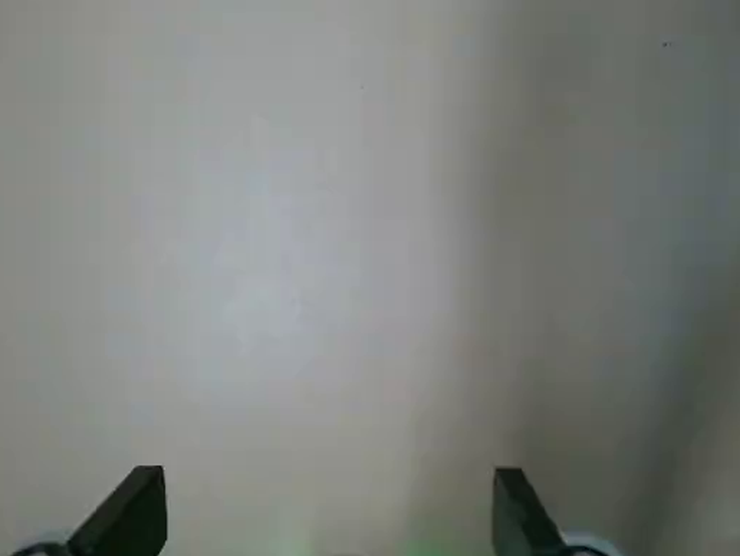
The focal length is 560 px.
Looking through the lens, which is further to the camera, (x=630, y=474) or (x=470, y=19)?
(x=630, y=474)

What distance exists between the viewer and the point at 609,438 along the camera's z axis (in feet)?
2.142

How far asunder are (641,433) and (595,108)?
37.5 centimetres

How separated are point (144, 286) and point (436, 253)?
1.072ft

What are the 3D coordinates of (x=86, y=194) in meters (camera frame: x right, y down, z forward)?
(-0.306, -0.090, 0.598)

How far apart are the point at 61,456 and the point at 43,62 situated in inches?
18.00

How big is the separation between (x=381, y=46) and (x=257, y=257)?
25.2 centimetres

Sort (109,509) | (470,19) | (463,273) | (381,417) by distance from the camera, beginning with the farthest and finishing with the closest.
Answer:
(381,417), (463,273), (470,19), (109,509)

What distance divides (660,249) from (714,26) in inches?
8.68

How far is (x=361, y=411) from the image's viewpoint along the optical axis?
65.2 cm

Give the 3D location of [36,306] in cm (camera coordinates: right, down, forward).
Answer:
(-38.2, 3.3, 62.9)

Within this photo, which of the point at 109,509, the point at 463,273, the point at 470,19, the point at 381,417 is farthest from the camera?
the point at 381,417

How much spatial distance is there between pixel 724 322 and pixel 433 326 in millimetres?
323

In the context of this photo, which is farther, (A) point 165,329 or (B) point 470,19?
(A) point 165,329

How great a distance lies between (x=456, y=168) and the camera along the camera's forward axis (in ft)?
1.916

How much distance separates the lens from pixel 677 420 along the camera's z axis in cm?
64.6

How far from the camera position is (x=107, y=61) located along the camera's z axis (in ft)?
1.855

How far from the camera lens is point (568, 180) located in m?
0.585

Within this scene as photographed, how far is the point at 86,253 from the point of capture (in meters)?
0.614

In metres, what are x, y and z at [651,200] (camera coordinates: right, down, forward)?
(0.295, -0.081, 0.588)

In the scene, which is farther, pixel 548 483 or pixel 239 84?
pixel 548 483

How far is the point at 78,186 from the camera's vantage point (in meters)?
0.596

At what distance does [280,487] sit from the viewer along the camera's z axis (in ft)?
2.227
